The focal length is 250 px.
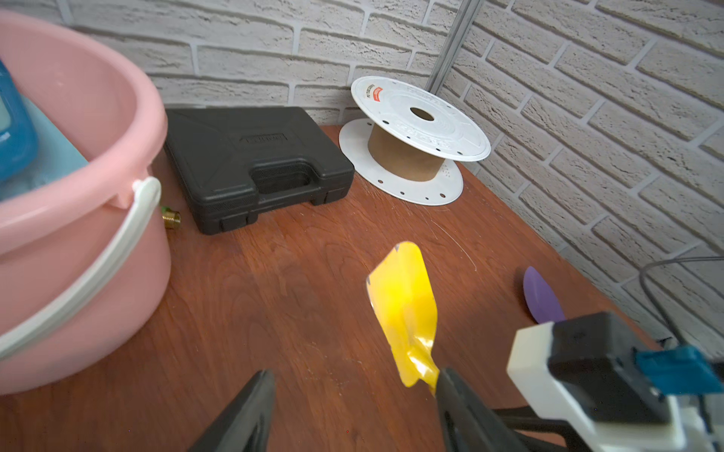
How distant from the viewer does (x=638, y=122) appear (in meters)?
0.446

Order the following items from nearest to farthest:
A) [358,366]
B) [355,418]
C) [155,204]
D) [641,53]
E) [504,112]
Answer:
[155,204] < [355,418] < [358,366] < [641,53] < [504,112]

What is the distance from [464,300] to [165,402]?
14.19 inches

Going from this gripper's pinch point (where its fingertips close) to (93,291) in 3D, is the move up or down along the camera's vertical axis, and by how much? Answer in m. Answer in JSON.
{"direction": "up", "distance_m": 0.023}

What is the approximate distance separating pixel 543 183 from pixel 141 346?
74.5 cm

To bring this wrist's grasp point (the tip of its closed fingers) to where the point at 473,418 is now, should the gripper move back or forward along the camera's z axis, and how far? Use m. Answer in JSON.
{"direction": "back", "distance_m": 0.029}

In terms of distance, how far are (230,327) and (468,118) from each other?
0.607 meters

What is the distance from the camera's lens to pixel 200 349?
241 mm

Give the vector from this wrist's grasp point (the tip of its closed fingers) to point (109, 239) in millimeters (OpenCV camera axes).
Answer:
(-137, -47, 45)

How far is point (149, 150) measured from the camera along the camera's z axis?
142mm

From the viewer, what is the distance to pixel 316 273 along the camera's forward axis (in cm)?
32.8

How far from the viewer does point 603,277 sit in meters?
0.533

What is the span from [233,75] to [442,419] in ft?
1.801

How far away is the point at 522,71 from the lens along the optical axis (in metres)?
0.565

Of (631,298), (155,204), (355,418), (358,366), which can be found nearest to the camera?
(155,204)

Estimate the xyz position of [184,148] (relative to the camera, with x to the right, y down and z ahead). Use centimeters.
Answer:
(-21.5, -9.9, 31.6)

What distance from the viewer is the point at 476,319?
358 millimetres

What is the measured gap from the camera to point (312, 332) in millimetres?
282

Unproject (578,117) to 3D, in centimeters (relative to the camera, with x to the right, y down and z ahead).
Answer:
(44.5, -21.7, 50.8)

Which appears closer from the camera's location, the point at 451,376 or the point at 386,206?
the point at 451,376

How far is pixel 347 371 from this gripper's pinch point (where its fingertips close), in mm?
194

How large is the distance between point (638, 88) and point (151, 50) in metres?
0.794

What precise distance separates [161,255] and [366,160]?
38.1 cm

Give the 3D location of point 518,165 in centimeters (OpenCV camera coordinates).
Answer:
(39.2, -15.2, 61.3)

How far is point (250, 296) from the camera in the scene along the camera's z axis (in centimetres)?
28.6

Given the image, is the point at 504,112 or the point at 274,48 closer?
the point at 274,48

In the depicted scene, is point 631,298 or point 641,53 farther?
point 631,298
